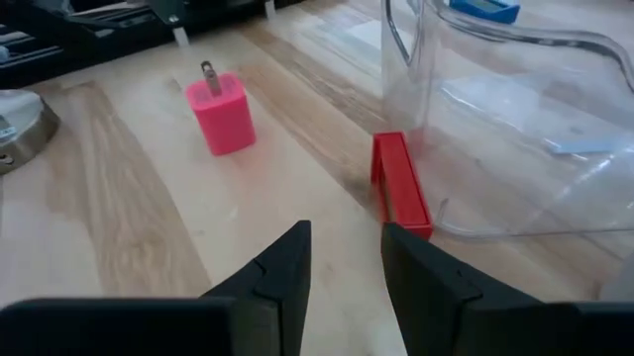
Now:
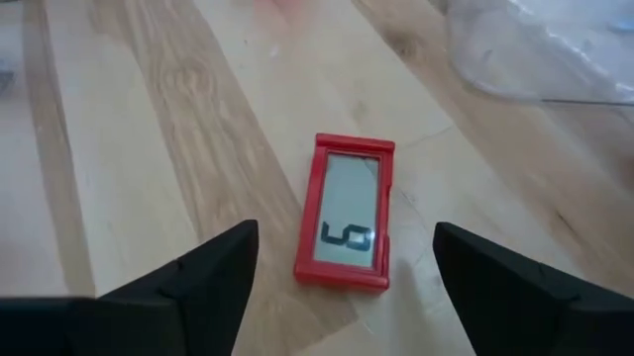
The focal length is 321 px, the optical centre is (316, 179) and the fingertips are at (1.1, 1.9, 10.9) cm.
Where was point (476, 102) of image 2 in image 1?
[447, 247]
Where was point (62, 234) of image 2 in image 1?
out of view
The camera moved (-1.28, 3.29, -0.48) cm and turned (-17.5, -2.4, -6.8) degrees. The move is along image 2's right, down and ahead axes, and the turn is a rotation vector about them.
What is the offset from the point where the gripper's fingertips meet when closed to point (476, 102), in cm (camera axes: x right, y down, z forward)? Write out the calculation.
In image 1: (447, 247)
Lens distortion: small
With the camera's turn undone = (447, 247) rotated by (17.5, 2.4, 6.8) degrees = (456, 164)
Parallax in y = 164 - 102 = 62 px
Pixels from centre = 164 - 179 = -15 px
Depth = (focal length · move down - pixels from centre · move ahead) / parallax = (321 · 3.29 - (-15) · (-0.48)) / 62 = (1056.09 - 7.2) / 62 = 1048.89 / 62 = 16.9 cm
Right of the camera = (x - centre x) · depth / focal length = (476 - 316) · 16.9 / 321 = 8.4 cm
Down from the camera = (y - centre y) · depth / focal length = (102 - 179) · 16.9 / 321 = -4.1 cm
From the fingertips = (right, down, depth) - fingertips = (8.4, -4.1, 16.9) - (1.1, 1.9, 10.9) = (7.3, -6.0, 6.0) cm
Between the fingers? no
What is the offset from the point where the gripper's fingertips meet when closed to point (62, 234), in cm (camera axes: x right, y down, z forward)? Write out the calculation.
In image 1: out of view, so can't triangulate
Depth ≈ 14.1 cm
Right of the camera ≈ -11.3 cm
Down from the camera ≈ 2.5 cm
From the fingertips = (right, down, depth) - fingertips = (-11.3, 2.5, 14.1) - (1.1, 1.9, 10.9) = (-12.4, 0.6, 3.2) cm
Between the fingers? no
